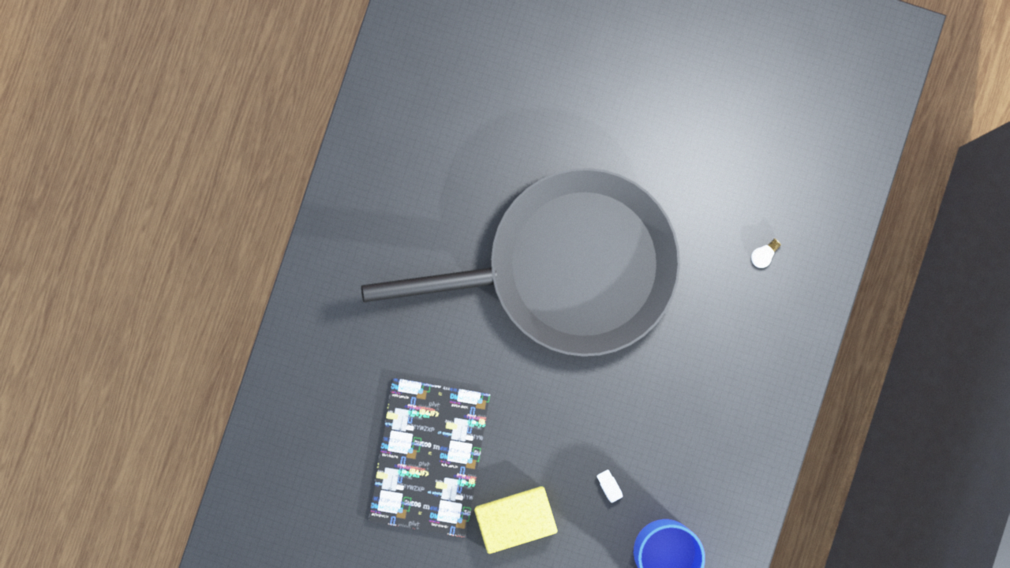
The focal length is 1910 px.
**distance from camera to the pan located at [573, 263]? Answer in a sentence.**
The distance from the camera to the pan located at [573, 263] is 2.47 m.

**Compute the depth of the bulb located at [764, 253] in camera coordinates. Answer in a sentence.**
From the viewpoint of this photo, the bulb located at [764, 253] is 2.45 m away.

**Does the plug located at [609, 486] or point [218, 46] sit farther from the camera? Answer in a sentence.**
Of the plug located at [609, 486] and point [218, 46], the more remote from the camera is point [218, 46].

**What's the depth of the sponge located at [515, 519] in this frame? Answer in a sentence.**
The depth of the sponge located at [515, 519] is 2.43 m.

